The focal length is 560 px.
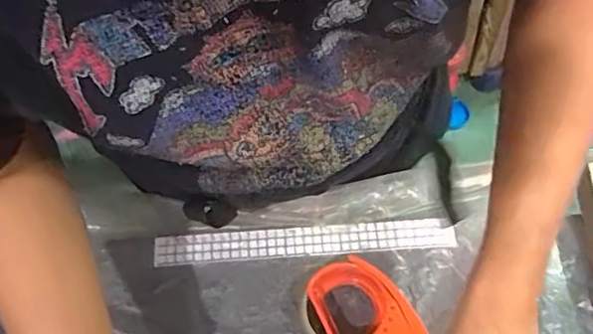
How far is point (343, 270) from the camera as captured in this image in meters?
0.542

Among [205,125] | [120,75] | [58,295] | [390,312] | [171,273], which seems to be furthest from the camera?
[171,273]

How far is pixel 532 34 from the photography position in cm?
35.9

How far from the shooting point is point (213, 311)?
58.0 cm

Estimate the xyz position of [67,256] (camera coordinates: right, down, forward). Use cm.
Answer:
(-17.5, 6.9, 42.5)

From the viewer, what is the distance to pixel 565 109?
345 mm

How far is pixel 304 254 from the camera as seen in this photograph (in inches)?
23.65

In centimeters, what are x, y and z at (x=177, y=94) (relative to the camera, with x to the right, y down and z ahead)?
(-6.4, -3.9, 30.0)

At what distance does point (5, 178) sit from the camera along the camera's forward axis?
1.373ft

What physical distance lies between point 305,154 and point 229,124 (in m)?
0.062

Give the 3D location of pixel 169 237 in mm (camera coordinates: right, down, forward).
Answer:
(-140, 77, 613)

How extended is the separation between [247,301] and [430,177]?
0.236m

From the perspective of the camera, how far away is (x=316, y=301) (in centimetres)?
52.9

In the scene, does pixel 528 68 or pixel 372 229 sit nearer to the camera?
pixel 528 68

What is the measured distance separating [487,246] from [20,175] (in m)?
0.344

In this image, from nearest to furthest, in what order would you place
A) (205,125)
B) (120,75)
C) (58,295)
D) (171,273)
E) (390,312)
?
(120,75)
(205,125)
(58,295)
(390,312)
(171,273)

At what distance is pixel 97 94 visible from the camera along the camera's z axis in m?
0.273

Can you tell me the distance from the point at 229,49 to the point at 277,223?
0.343m

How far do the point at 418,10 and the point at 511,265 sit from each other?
0.567 feet

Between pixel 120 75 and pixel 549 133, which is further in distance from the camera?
pixel 549 133

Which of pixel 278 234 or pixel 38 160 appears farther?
pixel 278 234

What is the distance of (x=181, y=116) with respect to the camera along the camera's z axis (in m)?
0.314

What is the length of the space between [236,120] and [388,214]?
1.037ft
